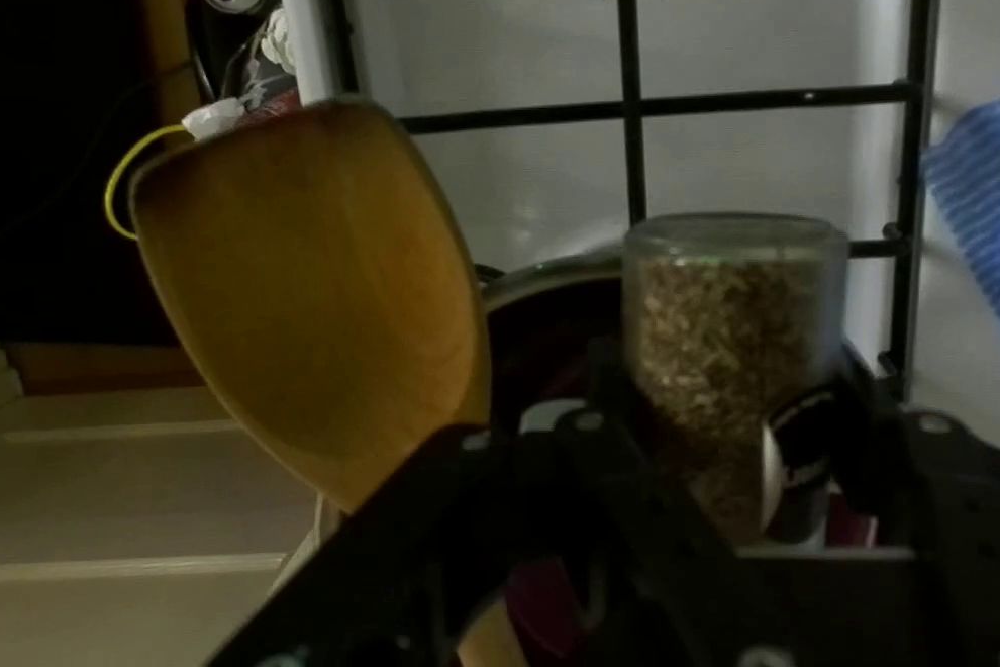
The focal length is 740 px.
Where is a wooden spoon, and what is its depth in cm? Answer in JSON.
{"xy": [320, 293], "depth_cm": 17.8}
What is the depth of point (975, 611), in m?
0.075
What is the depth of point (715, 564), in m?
0.085
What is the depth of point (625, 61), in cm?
27.4
